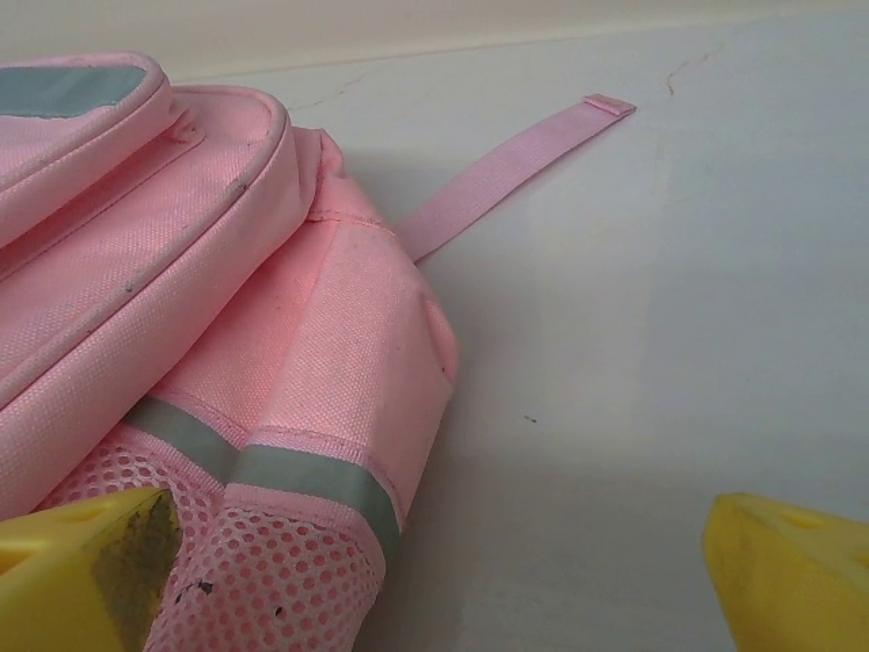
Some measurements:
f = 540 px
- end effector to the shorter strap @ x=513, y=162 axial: 21.3 cm
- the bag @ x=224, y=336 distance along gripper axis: 6.0 cm
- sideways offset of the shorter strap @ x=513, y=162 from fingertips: right 3.9 cm
